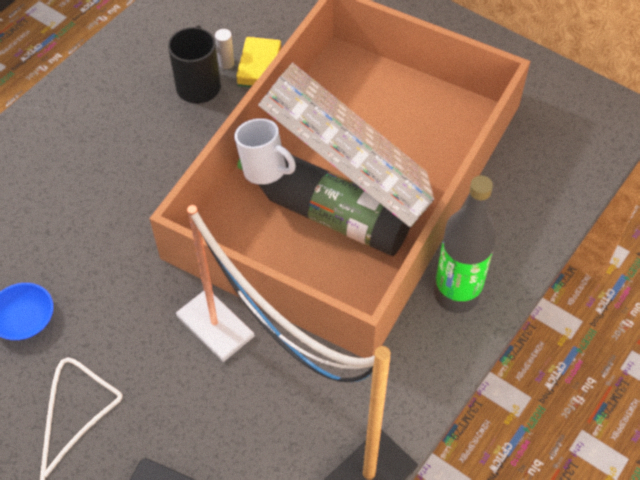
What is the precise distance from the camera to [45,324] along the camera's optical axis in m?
1.551

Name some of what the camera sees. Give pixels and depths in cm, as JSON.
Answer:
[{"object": "mug", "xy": [198, 73], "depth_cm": 176.5}]

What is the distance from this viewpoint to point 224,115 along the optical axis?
1.816 m

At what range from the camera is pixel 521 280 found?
1.621 meters

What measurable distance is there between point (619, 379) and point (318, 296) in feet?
3.338

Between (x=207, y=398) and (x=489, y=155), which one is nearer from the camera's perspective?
(x=207, y=398)

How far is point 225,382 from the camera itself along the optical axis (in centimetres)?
152.3

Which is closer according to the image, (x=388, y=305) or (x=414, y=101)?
(x=388, y=305)

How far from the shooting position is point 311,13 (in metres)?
1.792

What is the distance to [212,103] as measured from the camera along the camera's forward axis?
183.2 centimetres

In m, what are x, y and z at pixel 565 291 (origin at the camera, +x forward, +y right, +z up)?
(2.320, 0.581, -0.122)

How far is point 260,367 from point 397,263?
29.2cm

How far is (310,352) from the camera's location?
1550 mm

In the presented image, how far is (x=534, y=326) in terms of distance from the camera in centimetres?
226.9

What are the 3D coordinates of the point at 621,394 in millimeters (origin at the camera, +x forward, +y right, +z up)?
(2176, 669, -343)

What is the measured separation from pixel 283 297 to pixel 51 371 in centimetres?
38.2

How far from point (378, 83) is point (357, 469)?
76.2 cm

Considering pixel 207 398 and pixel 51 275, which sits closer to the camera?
pixel 207 398
